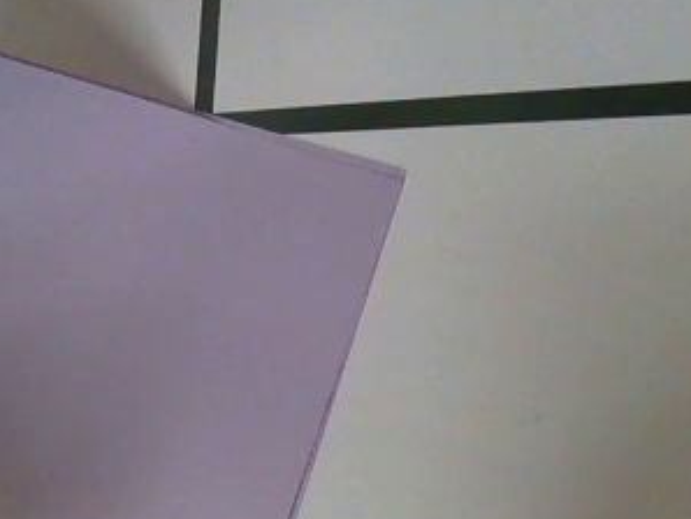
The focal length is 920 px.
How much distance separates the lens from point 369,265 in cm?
13.1

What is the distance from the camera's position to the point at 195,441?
0.470 ft

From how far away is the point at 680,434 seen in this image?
4.19 inches

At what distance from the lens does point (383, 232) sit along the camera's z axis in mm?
130

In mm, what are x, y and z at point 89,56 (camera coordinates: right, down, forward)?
(-45, -35, 165)

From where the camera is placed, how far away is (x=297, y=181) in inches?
5.45

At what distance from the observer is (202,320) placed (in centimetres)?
14.4

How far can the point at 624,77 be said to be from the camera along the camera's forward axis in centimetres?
11.5

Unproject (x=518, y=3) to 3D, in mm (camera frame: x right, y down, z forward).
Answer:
(22, -33, 123)

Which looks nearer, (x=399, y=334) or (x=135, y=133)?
(x=399, y=334)

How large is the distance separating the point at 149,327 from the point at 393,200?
47 millimetres

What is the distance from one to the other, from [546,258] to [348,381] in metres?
0.033

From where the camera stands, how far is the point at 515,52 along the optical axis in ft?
0.403

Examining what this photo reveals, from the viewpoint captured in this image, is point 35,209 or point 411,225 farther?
point 35,209

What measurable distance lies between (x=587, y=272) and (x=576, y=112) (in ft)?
0.066

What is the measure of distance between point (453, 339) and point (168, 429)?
0.052 m

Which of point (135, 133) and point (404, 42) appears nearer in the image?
point (404, 42)

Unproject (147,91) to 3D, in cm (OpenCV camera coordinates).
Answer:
(-3.3, -2.8, 15.7)

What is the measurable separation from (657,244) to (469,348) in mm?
27

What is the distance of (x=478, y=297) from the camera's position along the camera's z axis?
122 mm

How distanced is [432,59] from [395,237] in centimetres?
2.5
